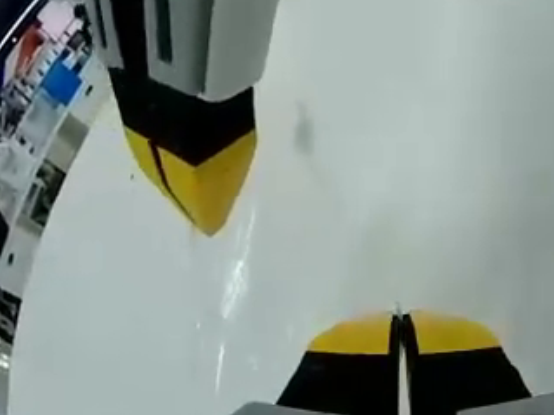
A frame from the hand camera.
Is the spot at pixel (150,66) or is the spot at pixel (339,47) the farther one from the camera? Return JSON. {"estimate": "spot at pixel (339,47)"}
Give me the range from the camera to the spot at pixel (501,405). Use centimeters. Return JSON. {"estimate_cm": 5.4}
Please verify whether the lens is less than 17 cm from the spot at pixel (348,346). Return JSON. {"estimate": true}
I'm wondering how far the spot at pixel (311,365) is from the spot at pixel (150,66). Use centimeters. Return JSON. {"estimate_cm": 8.5}
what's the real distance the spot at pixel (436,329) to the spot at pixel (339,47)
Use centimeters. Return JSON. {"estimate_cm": 32.4}
